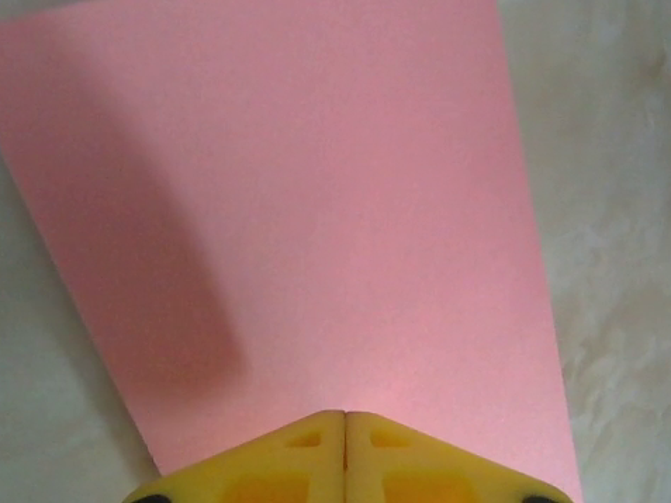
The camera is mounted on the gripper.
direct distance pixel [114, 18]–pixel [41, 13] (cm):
0.9
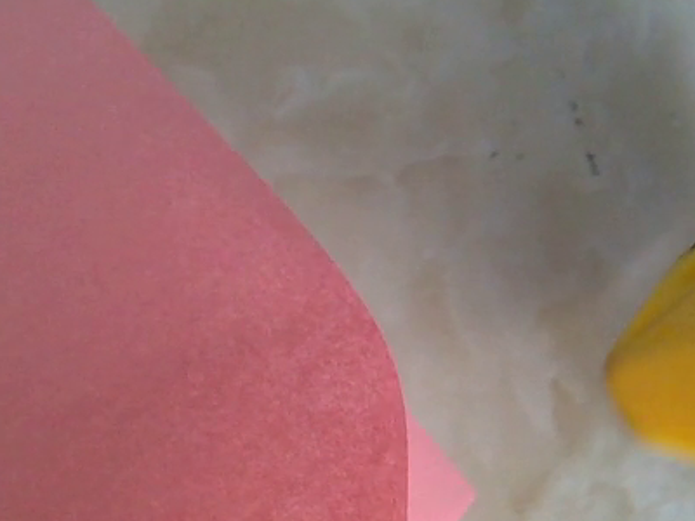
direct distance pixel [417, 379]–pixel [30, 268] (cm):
8.0
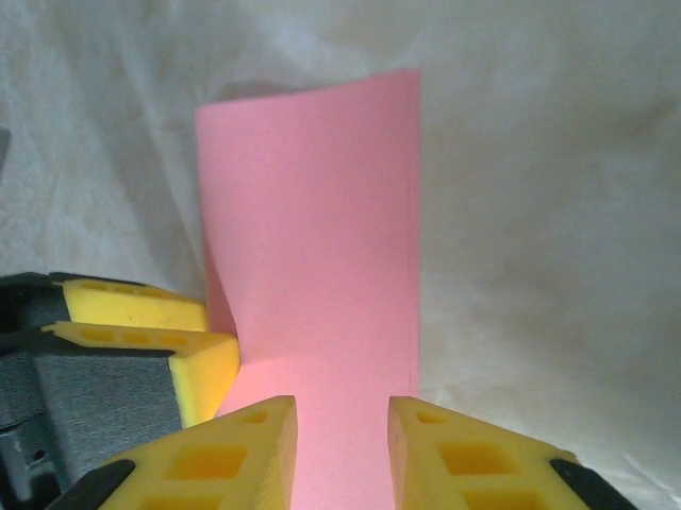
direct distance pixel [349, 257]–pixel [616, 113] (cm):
8.2
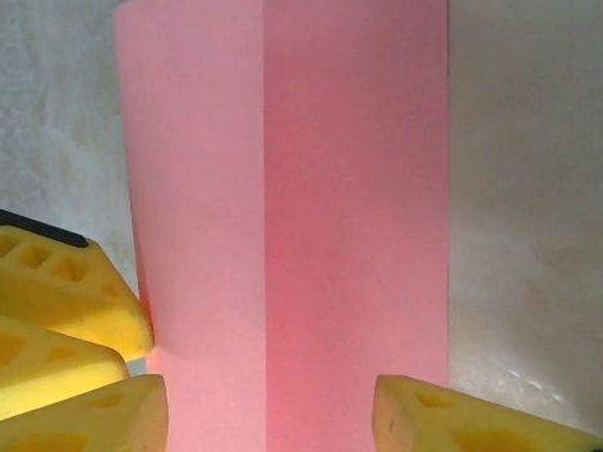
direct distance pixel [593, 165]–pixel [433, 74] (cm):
3.5
